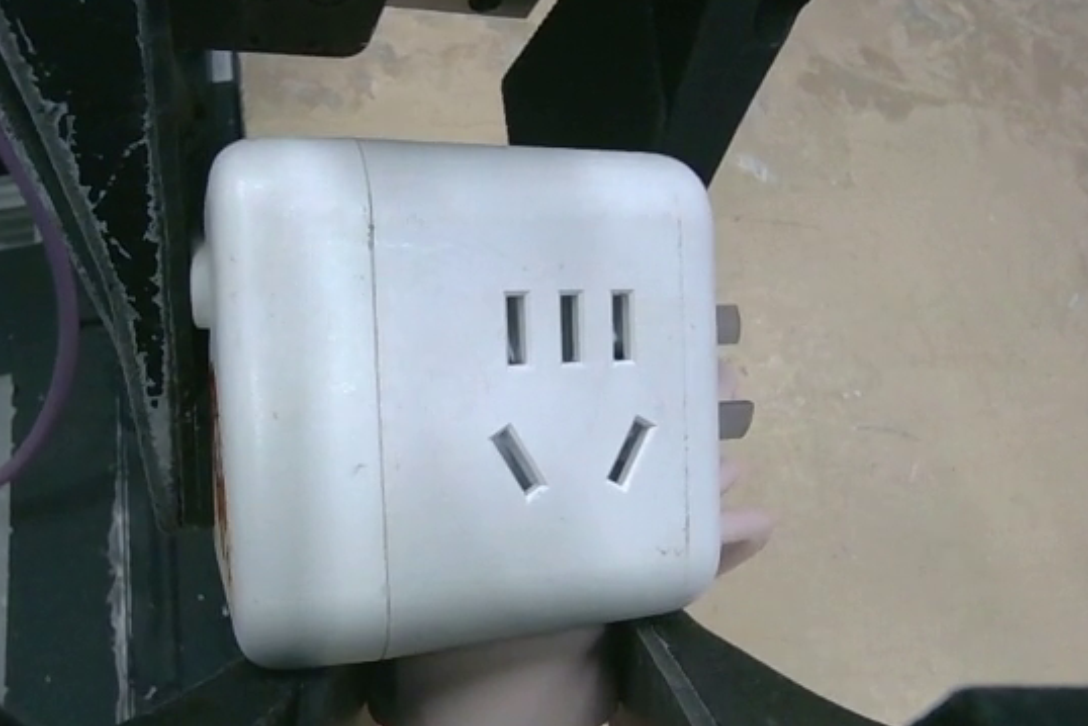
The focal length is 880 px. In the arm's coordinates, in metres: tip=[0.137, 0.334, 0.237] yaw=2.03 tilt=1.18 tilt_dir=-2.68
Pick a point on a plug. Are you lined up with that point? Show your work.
Plug: pixel (456, 290)
Spot straight below the gripper: (494, 557)
Offset right in the image ≈ -0.002 m
Offset up in the image ≈ 0.016 m
Image right, in the arm's axes = (cos(yaw), sin(yaw)) = (cos(2.03), sin(2.03)) = (-0.443, 0.896)
Image up, in the arm's axes = (-sin(yaw), cos(yaw)) = (-0.896, -0.443)
Move = offset right · image right + offset up · image up = -0.002 · (-0.443, 0.896) + 0.016 · (-0.896, -0.443) = (-0.013, -0.009) m
Target = tip + move = (0.137, 0.334) + (-0.013, -0.009) = (0.124, 0.325) m
Distance to move = √((-0.013)² + (-0.009)²) = 0.016 m
Lined up (within 0.02 m)? 0.016 < 0.02, so yes
